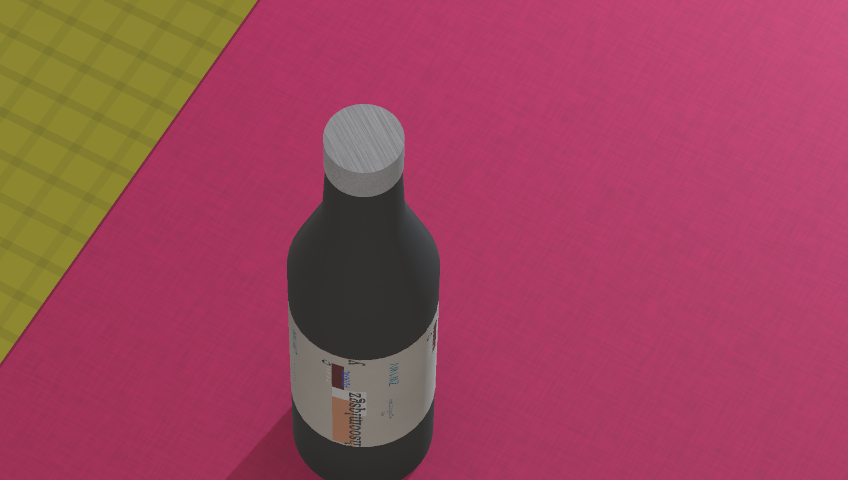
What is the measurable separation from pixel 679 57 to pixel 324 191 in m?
0.32

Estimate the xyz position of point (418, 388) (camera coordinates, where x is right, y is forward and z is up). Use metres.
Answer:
(-0.002, 1.360, -0.060)

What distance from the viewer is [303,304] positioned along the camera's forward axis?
4.273ft

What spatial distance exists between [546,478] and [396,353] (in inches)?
5.20

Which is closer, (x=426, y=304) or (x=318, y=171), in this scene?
(x=426, y=304)

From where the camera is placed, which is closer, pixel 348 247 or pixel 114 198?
pixel 348 247

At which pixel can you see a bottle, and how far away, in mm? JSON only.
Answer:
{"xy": [363, 310], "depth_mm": 1291}

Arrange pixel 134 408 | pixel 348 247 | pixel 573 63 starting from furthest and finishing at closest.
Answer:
pixel 573 63, pixel 134 408, pixel 348 247

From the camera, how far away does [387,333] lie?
4.272 ft

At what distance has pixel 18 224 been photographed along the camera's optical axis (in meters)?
2.34

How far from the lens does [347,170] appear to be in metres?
1.23

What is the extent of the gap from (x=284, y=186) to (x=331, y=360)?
0.18 m

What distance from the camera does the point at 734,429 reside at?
4.706 feet

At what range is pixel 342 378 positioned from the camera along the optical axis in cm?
133.3

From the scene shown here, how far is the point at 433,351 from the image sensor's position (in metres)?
1.35

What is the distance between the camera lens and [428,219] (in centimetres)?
148.4

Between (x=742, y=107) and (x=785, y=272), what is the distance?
87 millimetres

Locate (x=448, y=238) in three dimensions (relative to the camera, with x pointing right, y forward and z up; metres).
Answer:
(0.011, 1.480, 0.001)
